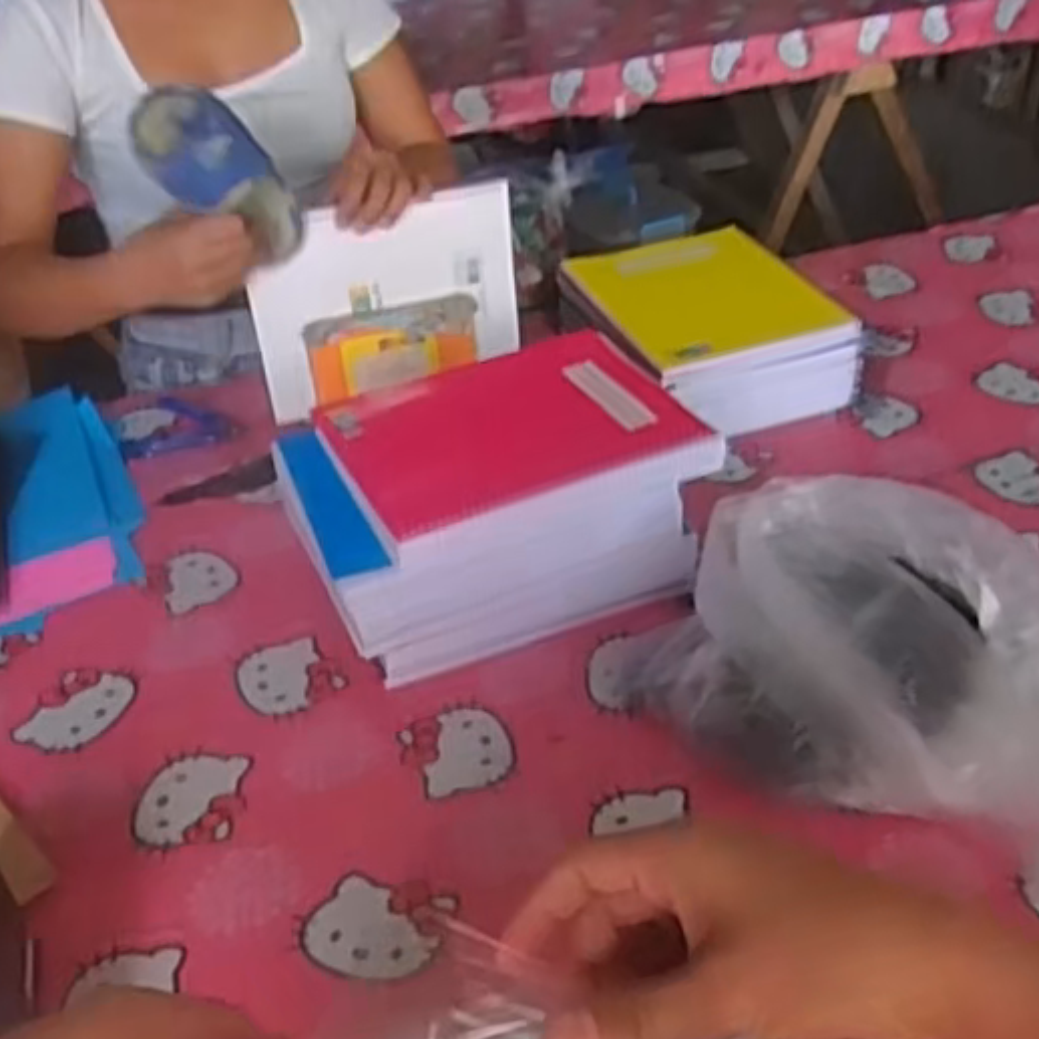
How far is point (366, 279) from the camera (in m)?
1.150
